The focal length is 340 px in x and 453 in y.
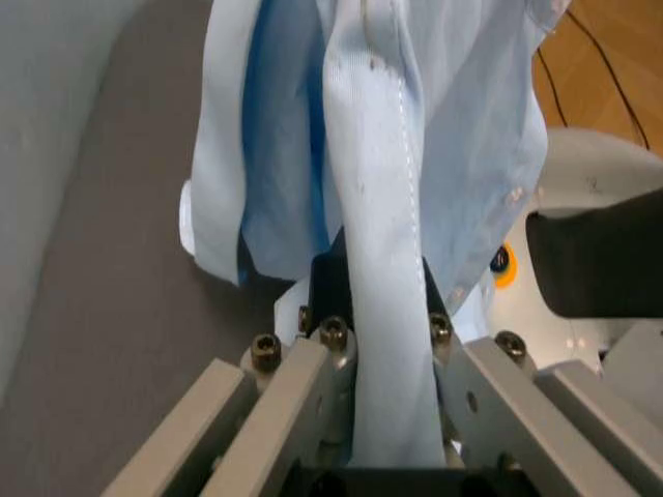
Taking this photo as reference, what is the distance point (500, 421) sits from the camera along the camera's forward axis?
0.072 metres

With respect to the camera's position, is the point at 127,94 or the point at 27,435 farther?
the point at 127,94

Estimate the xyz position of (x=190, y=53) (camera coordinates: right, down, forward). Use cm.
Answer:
(-24.0, -25.3, 57.9)

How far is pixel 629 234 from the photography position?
53.5 centimetres

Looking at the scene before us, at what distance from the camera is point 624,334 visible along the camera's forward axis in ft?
1.667

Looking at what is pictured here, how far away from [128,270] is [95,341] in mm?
75

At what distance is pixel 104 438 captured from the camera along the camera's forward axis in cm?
37.7

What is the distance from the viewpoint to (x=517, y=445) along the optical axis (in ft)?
0.222

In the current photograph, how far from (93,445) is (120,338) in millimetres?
93

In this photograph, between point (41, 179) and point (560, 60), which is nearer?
point (41, 179)

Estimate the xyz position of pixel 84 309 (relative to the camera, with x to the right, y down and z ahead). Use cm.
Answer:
(-31.3, 5.9, 42.7)

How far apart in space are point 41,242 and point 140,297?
0.516ft

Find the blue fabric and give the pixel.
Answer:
(383,289)

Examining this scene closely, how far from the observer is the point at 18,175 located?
425 mm

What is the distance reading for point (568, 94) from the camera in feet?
3.459

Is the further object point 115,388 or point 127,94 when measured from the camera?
point 127,94

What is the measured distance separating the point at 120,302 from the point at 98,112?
26.5 centimetres

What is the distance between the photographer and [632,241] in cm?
53.0
